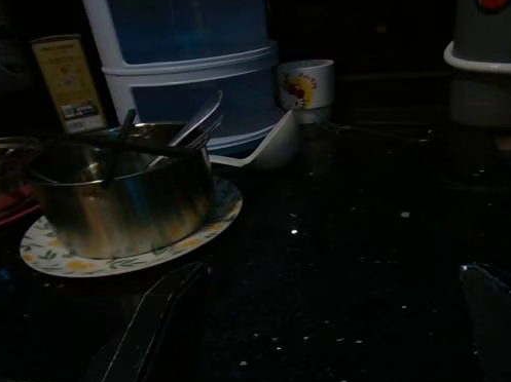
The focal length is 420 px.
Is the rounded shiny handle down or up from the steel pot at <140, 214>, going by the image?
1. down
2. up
2
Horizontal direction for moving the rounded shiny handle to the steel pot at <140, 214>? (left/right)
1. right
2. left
2
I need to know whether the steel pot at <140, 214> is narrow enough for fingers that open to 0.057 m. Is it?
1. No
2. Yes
1
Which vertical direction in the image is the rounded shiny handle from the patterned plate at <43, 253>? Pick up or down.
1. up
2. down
1
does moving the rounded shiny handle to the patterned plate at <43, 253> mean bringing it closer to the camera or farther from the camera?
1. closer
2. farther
1
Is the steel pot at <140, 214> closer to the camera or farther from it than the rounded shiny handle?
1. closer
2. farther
1
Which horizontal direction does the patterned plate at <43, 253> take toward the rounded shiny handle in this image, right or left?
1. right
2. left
1
